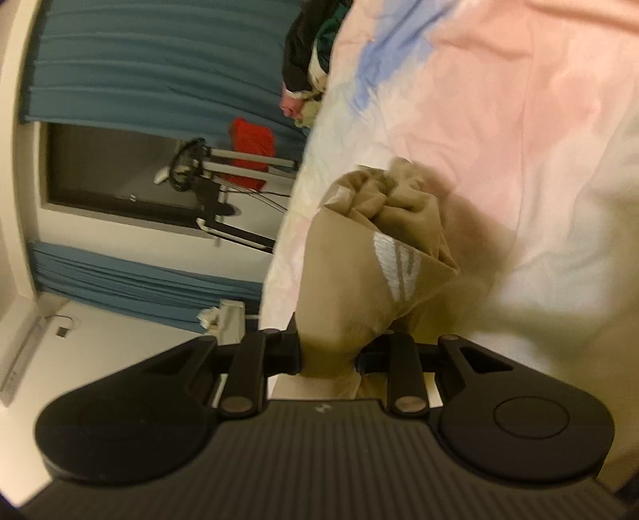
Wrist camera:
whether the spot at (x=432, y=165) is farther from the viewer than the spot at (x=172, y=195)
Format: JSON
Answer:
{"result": false}
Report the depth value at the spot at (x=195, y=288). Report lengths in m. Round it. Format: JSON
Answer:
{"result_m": 2.0}
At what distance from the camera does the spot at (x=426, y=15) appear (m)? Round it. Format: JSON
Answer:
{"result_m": 0.3}
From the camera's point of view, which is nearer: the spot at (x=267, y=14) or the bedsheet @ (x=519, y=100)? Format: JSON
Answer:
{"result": "bedsheet @ (x=519, y=100)"}
